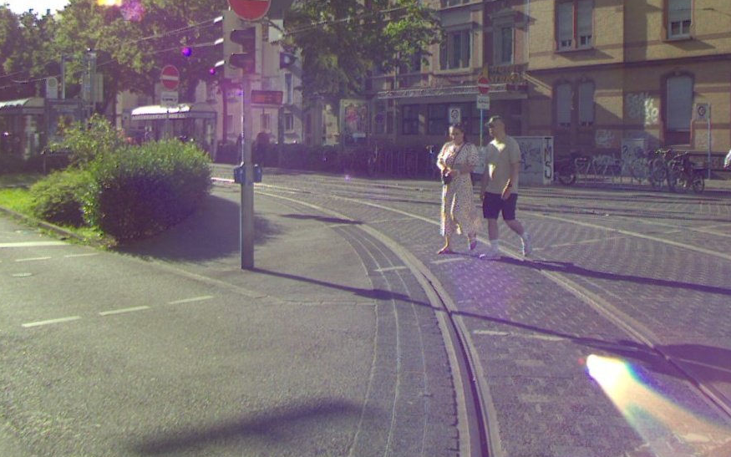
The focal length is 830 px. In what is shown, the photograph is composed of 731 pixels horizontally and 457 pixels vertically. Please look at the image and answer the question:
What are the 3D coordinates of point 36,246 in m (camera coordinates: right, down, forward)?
(-4.28, 0.24, 10.55)

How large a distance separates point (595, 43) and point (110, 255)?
3341 centimetres

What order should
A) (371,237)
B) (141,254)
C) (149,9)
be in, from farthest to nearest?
1. (149,9)
2. (371,237)
3. (141,254)

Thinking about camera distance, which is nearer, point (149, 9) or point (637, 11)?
point (637, 11)

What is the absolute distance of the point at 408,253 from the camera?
9977mm

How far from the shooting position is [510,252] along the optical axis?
10.3 metres

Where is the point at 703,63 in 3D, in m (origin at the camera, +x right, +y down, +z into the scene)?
(13.83, -6.62, 34.96)

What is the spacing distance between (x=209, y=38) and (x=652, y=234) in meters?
37.0

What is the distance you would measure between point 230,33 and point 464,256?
37.3m

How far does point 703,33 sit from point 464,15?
14.0m

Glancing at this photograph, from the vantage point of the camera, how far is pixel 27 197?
1703 centimetres

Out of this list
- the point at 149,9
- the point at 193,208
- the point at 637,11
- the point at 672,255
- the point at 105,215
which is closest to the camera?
the point at 672,255

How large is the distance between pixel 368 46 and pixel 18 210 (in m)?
27.8

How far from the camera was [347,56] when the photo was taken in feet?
131

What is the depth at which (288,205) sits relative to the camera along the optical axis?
1635 centimetres

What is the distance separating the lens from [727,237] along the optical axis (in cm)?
1213

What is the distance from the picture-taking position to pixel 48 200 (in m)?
15.6

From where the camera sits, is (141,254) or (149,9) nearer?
(141,254)

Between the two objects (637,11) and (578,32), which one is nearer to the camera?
(637,11)

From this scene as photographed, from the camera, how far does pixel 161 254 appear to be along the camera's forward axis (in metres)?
9.80

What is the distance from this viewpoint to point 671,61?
36018mm

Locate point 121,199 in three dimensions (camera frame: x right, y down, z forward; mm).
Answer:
(-3730, -425, 12439)

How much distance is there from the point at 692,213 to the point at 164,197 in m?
9.51
